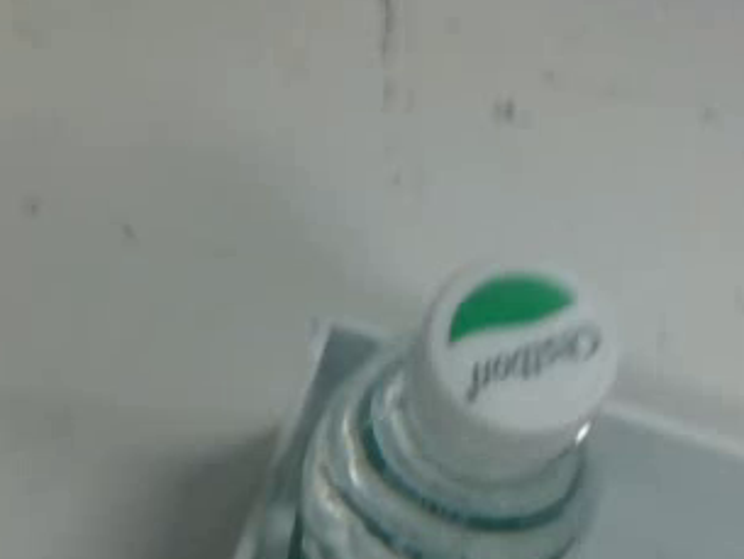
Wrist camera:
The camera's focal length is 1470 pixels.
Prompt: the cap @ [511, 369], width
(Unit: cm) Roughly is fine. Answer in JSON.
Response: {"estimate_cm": 3}

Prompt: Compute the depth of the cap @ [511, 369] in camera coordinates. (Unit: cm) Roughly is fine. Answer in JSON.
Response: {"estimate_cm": 24}

